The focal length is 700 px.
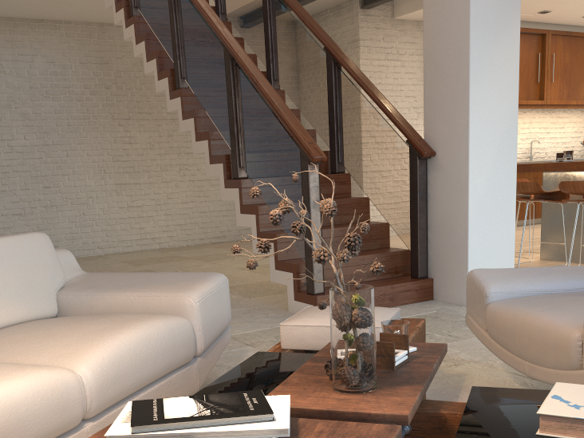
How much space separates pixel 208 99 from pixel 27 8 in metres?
3.70

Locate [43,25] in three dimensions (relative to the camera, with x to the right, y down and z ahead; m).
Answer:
(-2.98, -2.28, 8.96)

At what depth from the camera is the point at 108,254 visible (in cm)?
929

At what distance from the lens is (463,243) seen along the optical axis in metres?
4.74

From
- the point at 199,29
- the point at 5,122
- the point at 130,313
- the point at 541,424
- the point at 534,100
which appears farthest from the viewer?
the point at 534,100

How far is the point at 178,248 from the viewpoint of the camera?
964 cm

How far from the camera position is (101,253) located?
933 centimetres

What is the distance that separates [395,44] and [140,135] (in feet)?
11.7

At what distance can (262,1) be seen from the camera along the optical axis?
6673mm

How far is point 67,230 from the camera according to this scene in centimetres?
910

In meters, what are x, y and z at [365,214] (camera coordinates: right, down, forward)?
(0.58, -0.03, 5.61)

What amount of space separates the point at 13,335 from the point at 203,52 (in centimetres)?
367

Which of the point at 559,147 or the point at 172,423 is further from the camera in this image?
the point at 559,147

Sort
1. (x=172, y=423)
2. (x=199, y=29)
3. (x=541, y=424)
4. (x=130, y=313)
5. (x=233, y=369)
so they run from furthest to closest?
1. (x=199, y=29)
2. (x=130, y=313)
3. (x=233, y=369)
4. (x=541, y=424)
5. (x=172, y=423)

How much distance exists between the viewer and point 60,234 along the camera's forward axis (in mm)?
9056

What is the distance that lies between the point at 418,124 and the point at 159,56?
4.47m

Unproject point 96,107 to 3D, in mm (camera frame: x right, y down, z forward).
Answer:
(-2485, -1383, 9277)

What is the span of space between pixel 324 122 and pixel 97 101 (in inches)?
170

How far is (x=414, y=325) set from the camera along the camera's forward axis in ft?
8.77

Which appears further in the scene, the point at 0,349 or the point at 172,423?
the point at 0,349

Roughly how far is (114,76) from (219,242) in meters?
2.57

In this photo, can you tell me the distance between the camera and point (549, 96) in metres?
10.6

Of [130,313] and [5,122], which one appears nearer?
[130,313]
